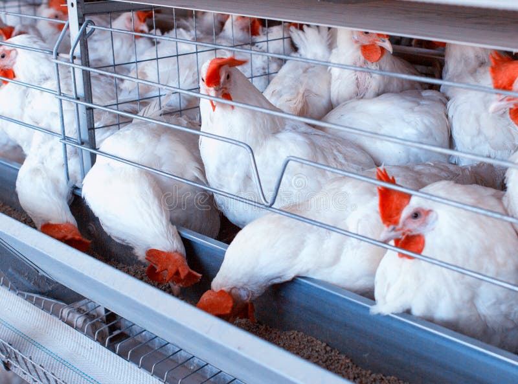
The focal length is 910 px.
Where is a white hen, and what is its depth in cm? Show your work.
Position in the image: (320, 245)
Edges: (201, 305), (491, 168)
Size in pixels = √((491 − 201)² + (305 − 168)²) = 321 px
Real size ≈ 36.0 cm
Distance = focal length × real size / size in pixels = 910 × 36.0 / 321 = 102.1 cm
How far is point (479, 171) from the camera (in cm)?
112.9
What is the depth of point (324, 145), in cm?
118.1
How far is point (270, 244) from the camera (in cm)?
101.7
